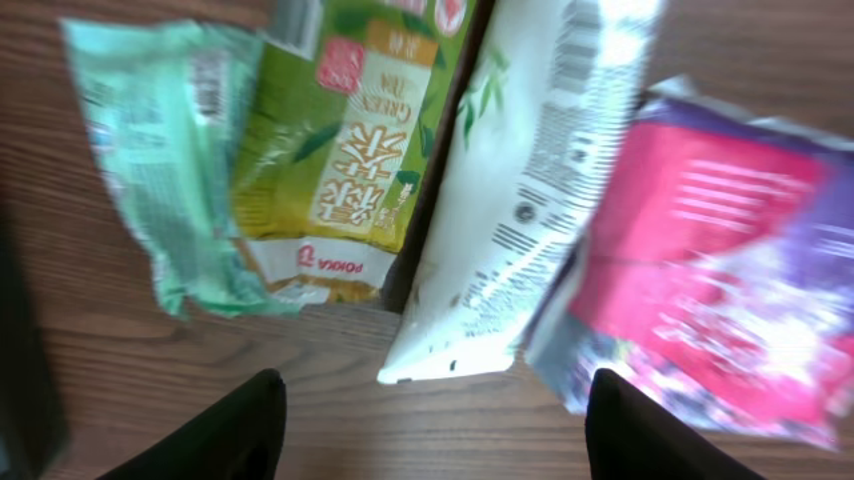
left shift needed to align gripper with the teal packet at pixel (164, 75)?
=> Yes
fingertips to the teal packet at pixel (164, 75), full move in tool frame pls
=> Left: 9.9 centimetres, up: 5.7 centimetres, forward: 10.2 centimetres
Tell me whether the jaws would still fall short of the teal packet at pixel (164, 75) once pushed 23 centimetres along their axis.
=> No
